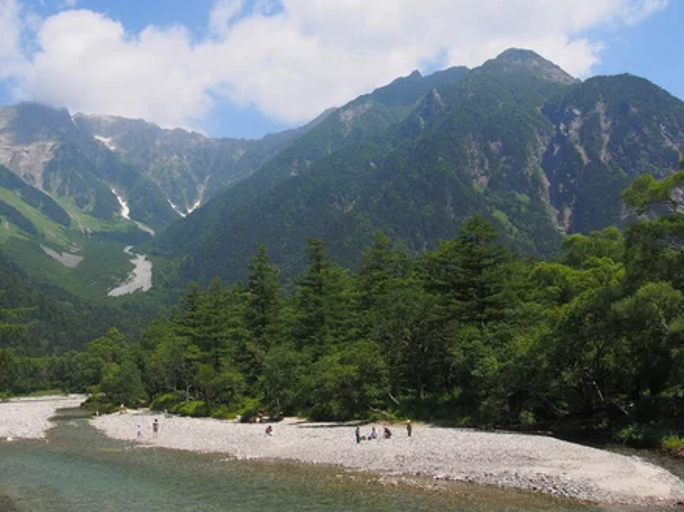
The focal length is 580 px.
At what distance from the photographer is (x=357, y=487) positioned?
27.9 metres

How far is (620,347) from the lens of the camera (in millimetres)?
39537

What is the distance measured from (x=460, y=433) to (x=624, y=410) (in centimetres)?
1059

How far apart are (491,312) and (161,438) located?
32552mm

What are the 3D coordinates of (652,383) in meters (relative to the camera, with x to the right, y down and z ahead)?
(20.26, 8.39, 39.75)

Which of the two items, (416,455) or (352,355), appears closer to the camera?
(416,455)

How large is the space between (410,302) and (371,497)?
2964 centimetres

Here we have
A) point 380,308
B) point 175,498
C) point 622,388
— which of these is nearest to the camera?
point 175,498

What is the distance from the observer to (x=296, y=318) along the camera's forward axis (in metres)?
72.7

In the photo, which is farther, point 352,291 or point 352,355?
point 352,291

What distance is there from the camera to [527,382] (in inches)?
1688

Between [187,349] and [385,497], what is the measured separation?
187ft

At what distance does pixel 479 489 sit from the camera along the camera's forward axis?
26.8 m

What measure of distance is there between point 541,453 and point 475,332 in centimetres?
1905

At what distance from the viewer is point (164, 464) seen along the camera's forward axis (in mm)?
36409

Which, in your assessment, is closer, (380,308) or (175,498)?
(175,498)

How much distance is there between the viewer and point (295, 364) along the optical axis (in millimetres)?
61092

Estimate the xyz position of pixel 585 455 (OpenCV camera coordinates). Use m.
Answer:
(12.76, 10.54, 31.72)

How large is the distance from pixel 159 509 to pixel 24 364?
8.90 meters

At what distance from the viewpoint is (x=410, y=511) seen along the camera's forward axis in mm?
23361

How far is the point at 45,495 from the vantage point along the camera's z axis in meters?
27.4

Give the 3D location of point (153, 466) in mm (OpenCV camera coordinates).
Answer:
(-11972, 13341, 35926)

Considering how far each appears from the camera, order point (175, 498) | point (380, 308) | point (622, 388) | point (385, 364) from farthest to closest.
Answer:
1. point (380, 308)
2. point (385, 364)
3. point (622, 388)
4. point (175, 498)
